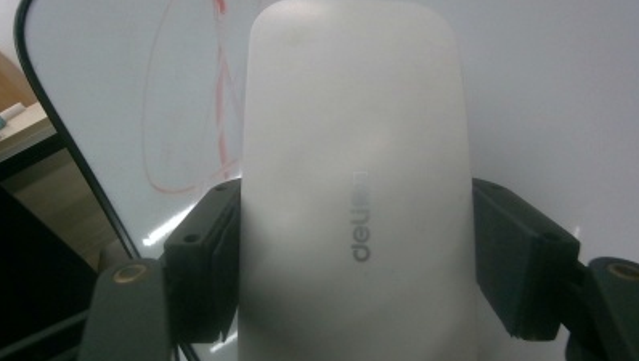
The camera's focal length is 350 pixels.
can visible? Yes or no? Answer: no
